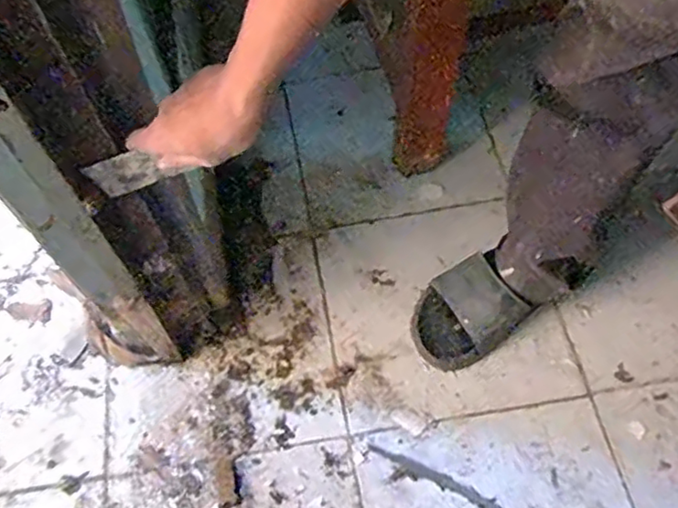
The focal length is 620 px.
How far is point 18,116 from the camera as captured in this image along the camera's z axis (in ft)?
1.419

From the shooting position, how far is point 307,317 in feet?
2.777

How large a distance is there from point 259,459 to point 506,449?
29.7cm

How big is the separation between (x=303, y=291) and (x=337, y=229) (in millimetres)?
111

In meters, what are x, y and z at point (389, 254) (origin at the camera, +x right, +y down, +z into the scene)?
(0.072, 0.001, 0.894)

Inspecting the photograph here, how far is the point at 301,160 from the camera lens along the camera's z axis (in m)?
0.955

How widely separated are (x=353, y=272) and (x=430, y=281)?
0.109 metres

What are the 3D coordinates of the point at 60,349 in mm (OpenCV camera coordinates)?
(-379, 130, 827)

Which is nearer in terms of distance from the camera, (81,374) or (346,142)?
(81,374)

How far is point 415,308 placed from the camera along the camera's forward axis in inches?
32.62

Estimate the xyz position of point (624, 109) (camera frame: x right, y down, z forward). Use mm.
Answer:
(240, -122, 534)

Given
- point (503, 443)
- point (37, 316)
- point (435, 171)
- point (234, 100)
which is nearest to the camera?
point (234, 100)

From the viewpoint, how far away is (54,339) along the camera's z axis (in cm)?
83.4

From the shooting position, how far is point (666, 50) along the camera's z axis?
486 millimetres

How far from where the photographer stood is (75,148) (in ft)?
1.574

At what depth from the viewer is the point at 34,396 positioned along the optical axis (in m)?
0.797

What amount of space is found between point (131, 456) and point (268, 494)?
0.179m

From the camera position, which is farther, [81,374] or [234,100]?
[81,374]

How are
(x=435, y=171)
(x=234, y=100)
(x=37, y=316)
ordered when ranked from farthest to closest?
(x=435, y=171), (x=37, y=316), (x=234, y=100)

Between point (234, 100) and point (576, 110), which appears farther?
point (576, 110)

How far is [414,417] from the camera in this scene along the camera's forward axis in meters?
0.769

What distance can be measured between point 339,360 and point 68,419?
35.8cm

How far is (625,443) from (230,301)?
525 mm
